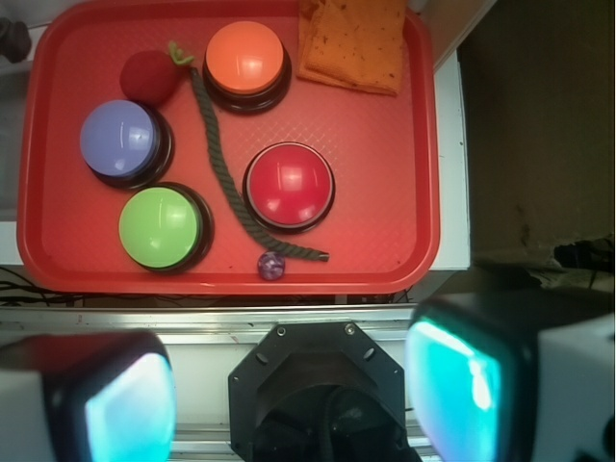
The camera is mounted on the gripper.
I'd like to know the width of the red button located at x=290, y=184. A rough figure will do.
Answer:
79 mm
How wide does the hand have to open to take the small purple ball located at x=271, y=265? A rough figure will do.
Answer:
23 mm
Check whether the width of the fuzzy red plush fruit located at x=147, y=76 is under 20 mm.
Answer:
no
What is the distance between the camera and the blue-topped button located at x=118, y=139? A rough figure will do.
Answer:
269 mm
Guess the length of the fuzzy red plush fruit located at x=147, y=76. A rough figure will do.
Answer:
67 mm
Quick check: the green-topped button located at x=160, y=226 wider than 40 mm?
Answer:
yes
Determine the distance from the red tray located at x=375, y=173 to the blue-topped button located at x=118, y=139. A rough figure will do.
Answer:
236 mm
